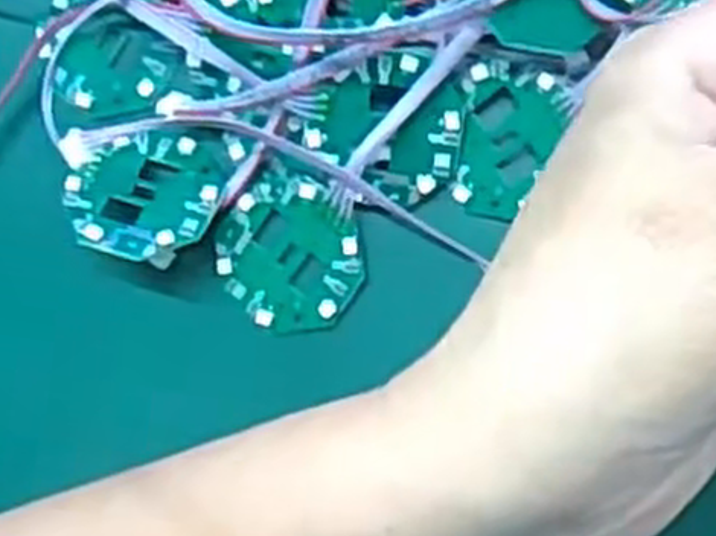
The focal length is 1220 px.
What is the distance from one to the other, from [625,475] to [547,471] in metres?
0.01

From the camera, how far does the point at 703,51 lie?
196mm

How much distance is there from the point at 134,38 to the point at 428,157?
0.257 feet

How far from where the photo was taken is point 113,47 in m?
0.30

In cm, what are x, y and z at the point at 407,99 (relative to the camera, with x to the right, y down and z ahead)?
(1.1, -3.7, 27.0)

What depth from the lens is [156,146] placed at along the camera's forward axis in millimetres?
290

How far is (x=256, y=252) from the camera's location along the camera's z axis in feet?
0.94

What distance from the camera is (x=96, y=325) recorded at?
0.66 meters

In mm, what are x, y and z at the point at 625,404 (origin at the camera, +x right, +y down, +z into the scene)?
(39, 20, 177)

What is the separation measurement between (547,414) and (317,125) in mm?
116

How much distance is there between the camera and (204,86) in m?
0.28

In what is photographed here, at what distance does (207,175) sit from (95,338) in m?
0.39

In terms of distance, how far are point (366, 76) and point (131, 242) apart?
0.06m

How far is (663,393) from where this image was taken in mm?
177

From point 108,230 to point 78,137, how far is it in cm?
2.3

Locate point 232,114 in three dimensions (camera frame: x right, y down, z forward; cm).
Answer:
(-2.8, -3.4, 28.1)

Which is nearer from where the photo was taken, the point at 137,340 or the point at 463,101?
the point at 463,101

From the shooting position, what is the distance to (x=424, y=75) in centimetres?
26.9

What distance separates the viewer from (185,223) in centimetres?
27.7
